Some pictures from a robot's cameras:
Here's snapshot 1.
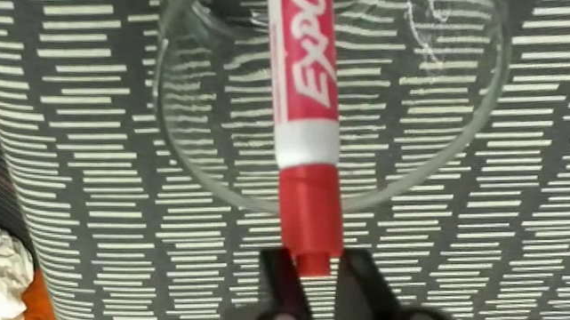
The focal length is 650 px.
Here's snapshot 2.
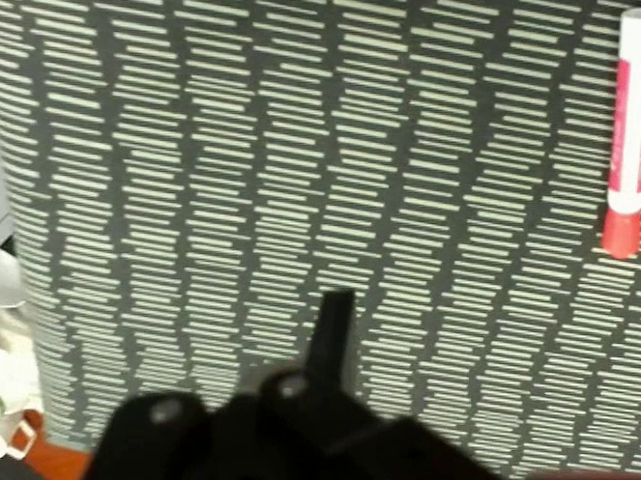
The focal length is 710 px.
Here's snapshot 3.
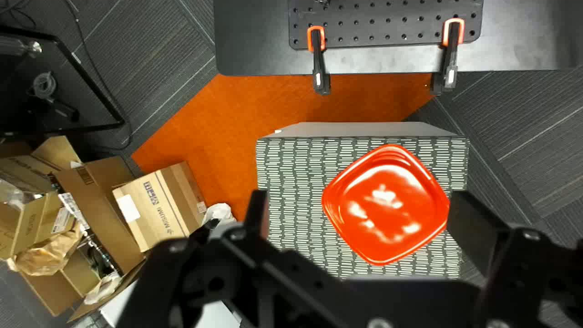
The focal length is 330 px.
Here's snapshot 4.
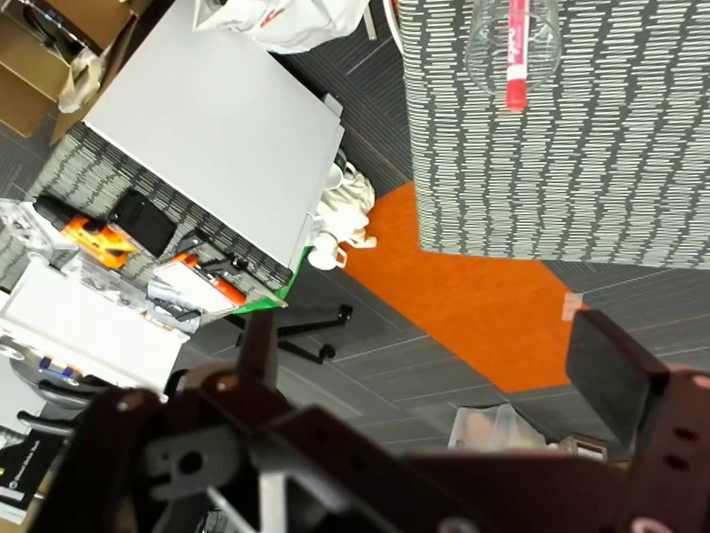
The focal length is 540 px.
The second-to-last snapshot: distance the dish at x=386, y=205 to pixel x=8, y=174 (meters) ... 1.339
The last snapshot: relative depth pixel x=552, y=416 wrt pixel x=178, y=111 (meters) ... 1.473
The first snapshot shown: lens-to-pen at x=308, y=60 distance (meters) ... 0.179
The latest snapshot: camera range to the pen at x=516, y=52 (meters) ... 0.524
